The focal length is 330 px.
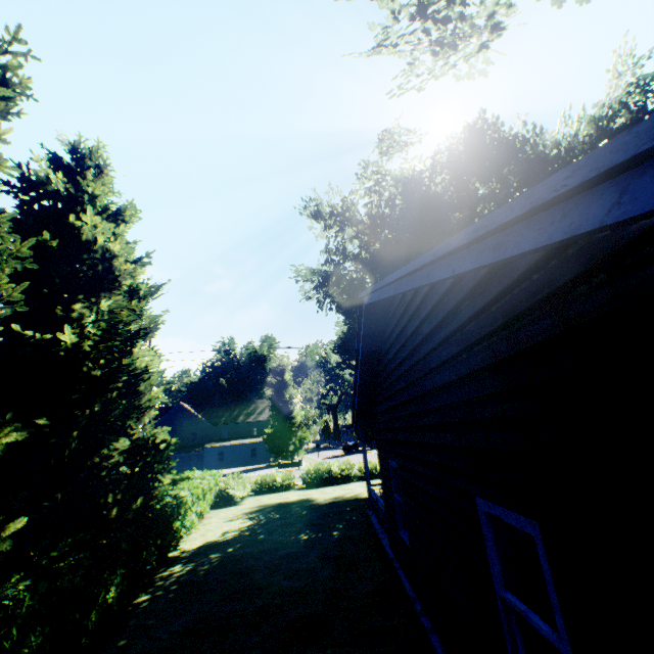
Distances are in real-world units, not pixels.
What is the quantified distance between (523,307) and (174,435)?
62.9m

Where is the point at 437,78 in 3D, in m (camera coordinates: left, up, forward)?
(-3.22, 7.23, 9.50)

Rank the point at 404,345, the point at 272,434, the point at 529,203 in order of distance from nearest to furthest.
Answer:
the point at 529,203
the point at 404,345
the point at 272,434

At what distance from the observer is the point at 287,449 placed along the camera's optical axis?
48.2m

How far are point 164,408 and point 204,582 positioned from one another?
196 ft

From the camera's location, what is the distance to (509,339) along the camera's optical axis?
247cm

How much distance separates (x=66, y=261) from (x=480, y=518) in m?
12.5

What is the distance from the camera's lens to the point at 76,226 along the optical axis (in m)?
9.48

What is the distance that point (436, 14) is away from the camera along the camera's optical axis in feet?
23.9

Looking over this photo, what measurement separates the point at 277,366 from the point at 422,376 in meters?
48.1

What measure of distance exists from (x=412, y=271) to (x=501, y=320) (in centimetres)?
79

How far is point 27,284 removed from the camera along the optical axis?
596cm

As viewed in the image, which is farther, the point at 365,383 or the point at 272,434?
the point at 272,434

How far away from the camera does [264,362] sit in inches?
2921

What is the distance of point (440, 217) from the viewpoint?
20.6 meters

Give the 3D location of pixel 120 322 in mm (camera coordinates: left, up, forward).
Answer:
(6476, 144, 10234)

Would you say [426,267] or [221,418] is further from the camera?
[221,418]

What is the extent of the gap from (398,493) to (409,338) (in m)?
4.57

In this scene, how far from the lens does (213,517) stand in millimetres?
16562

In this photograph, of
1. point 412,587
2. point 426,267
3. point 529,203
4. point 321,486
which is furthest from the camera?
point 321,486

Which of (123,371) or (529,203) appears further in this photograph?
(123,371)

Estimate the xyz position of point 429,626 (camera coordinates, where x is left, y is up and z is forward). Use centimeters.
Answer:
(-172, -503, 549)

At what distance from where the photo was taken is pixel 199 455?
5547cm
